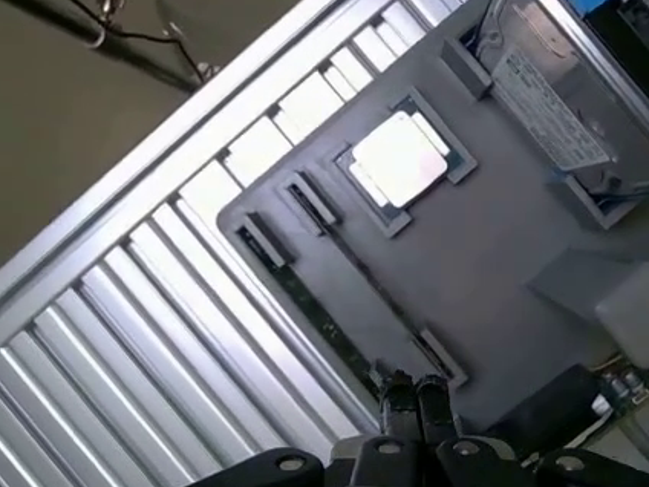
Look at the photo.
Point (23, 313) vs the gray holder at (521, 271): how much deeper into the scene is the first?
0.050 metres
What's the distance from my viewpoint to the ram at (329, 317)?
0.342 metres
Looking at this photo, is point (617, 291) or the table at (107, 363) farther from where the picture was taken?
the table at (107, 363)
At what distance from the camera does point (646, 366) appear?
0.194 metres
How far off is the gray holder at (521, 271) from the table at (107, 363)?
0.251 metres
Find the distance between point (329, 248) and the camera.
0.343 metres
